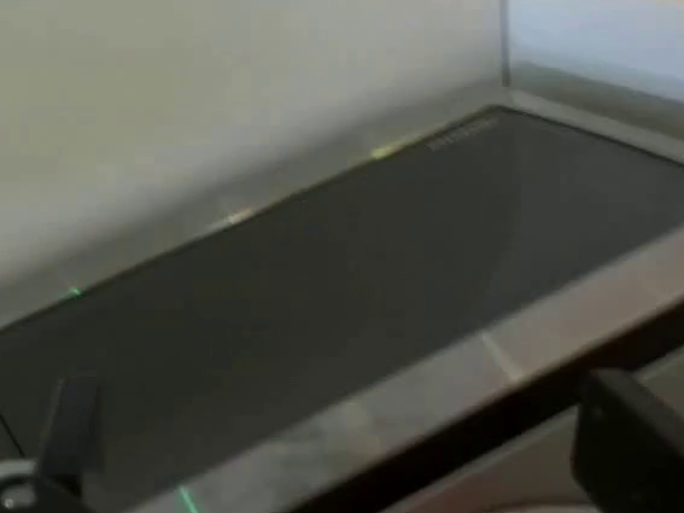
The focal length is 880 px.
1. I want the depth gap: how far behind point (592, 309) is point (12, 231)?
4.0 inches
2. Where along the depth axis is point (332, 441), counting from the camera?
15.0 inches
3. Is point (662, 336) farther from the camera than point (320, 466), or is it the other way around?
point (662, 336)
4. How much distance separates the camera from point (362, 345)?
17.4 inches
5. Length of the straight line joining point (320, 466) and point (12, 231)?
10.9 inches
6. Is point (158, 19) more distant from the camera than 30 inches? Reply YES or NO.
NO
